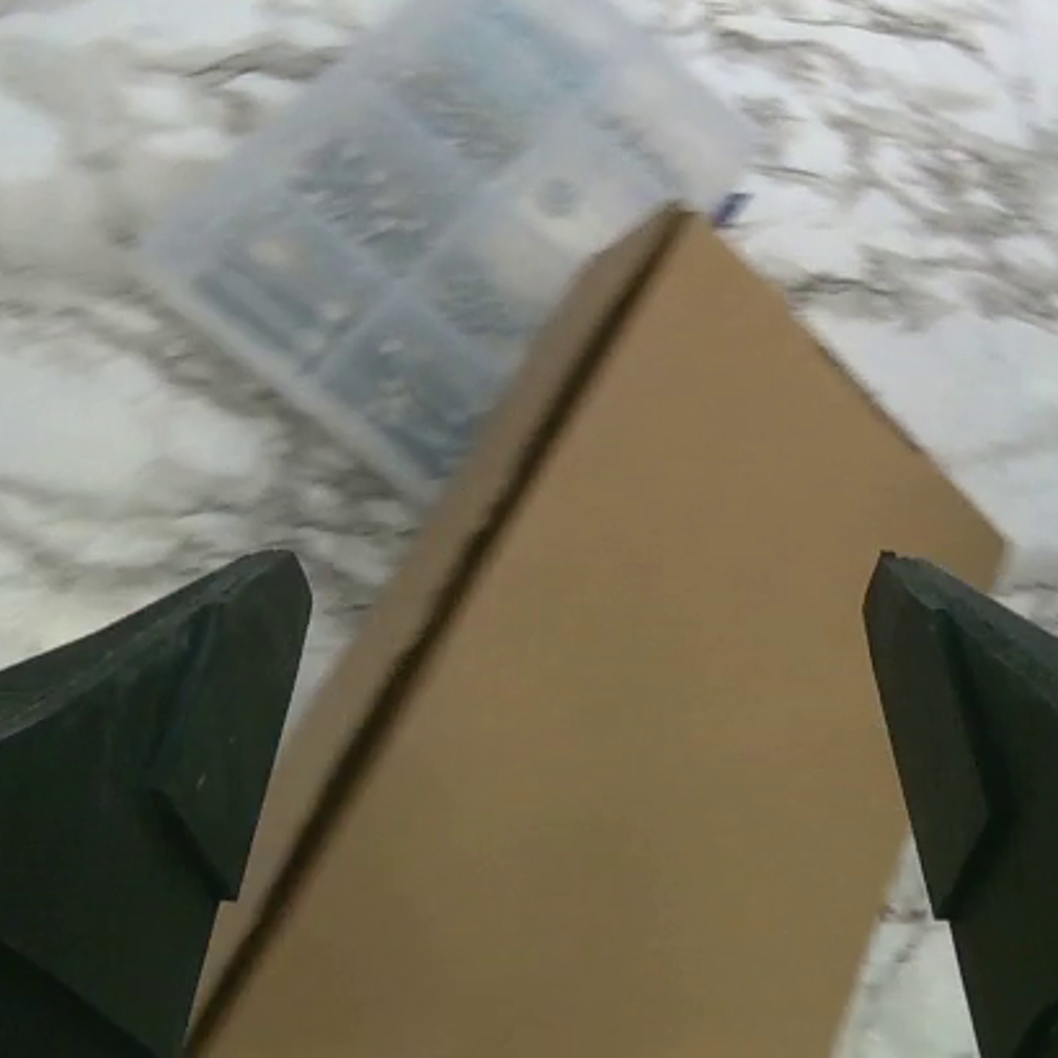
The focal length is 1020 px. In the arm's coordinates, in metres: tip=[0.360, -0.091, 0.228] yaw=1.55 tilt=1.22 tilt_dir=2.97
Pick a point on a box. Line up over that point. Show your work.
Box: at (584, 819)
Going straight down, the gripper lands at: (436, 654)
Gap right in the image: about 0.044 m
Gap up in the image: about -0.038 m
Image right, in the arm's axes = (cos(yaw), sin(yaw)) = (cos(1.55), sin(1.55)) = (0.021, 1.000)
Image up, in the arm's axes = (-sin(yaw), cos(yaw)) = (-1.000, 0.021)
Move = gap right * image right + gap up * image up = 0.044 * (0.021, 1.000) + (-0.038) * (-1.000, 0.021) = (0.039, 0.043) m
Target = tip + move = (0.360, -0.091) + (0.039, 0.043) = (0.399, -0.048) m
Length of the move = sqrt(0.039^2 + 0.043^2) = 0.058 m
Lined up already (within 0.02 m)? 0.058 >= 0.02, so no
